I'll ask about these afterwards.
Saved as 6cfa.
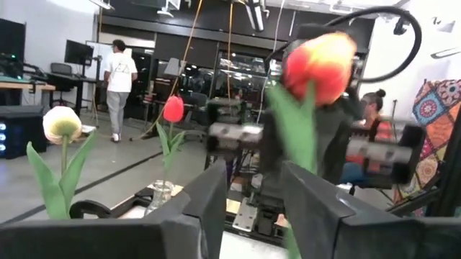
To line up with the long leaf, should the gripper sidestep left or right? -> left
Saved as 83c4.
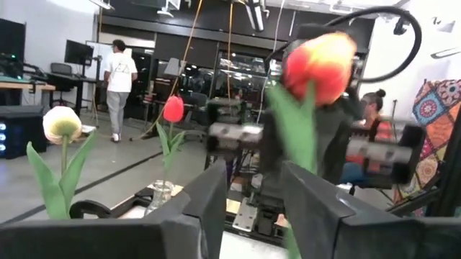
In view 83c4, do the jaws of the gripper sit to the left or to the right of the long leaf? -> right
